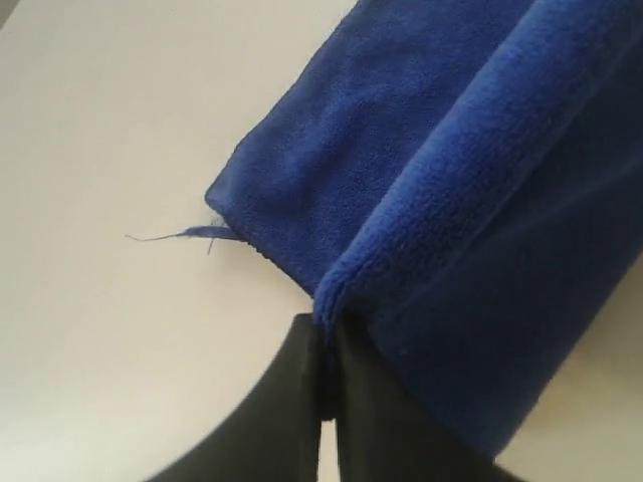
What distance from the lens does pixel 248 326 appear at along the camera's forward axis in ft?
0.90

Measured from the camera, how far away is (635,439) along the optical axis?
0.664ft

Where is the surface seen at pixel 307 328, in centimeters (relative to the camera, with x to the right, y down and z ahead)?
(-0.2, 2.4, 10.6)

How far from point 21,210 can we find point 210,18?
0.628 ft

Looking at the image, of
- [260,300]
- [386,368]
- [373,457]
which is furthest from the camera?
[260,300]

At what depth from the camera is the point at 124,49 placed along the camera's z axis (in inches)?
14.24

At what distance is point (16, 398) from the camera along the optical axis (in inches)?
12.41

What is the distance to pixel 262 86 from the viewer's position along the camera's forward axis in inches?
12.27

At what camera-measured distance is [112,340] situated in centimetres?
30.2

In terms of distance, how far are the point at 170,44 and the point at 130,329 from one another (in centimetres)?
19.5

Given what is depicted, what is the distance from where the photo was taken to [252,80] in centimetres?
31.6

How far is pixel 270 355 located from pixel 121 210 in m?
0.14

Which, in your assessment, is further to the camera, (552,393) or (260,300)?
(260,300)

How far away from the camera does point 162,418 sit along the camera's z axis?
0.909 ft

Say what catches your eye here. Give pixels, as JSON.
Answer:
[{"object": "loose thread", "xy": [172, 236]}]

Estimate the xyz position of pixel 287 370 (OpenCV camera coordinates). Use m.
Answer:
(-0.006, 0.027, 0.089)

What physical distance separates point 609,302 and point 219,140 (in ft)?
0.75

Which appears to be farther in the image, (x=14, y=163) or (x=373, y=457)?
(x=14, y=163)
